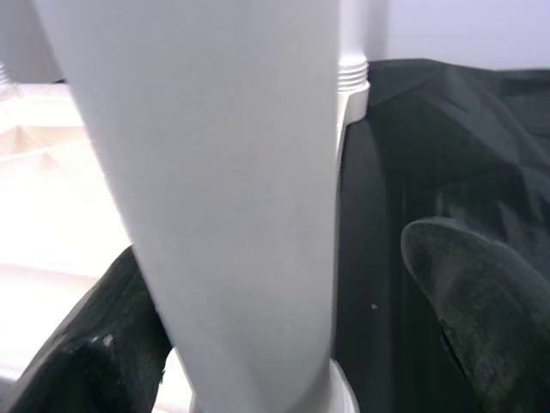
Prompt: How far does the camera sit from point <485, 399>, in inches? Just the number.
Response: 2.5

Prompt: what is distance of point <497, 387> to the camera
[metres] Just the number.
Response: 0.062

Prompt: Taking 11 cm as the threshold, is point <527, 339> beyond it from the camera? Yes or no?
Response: no

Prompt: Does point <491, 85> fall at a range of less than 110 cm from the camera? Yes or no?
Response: yes

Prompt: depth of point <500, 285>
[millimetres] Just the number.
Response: 64

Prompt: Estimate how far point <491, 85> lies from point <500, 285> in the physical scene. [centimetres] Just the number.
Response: 49.3

